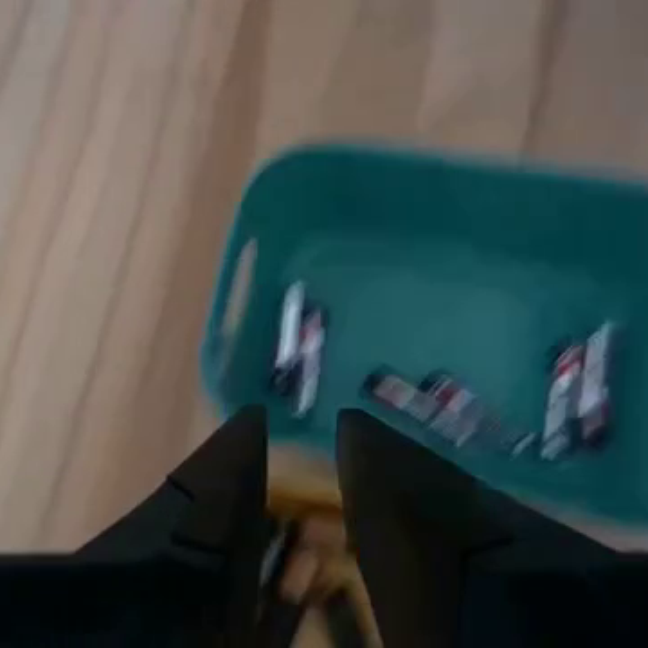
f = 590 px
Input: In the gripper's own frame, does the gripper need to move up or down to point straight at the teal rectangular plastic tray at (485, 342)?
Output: Down.
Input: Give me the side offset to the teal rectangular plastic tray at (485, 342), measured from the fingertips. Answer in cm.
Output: 8.4cm to the right.
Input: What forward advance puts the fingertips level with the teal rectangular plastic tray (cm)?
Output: Approx. 11.7cm.
